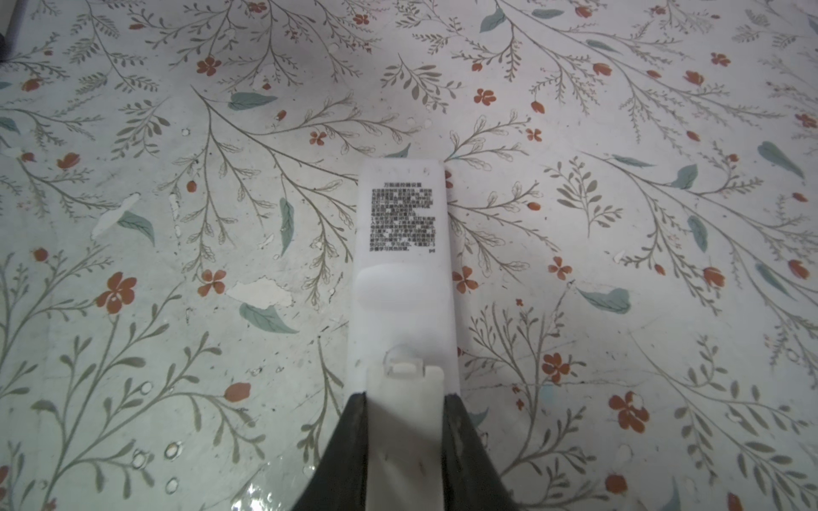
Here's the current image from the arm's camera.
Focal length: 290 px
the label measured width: 0.032 metres.
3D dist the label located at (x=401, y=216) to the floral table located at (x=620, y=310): 0.125 metres.
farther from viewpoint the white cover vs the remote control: The remote control.
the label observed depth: 0.148 metres.
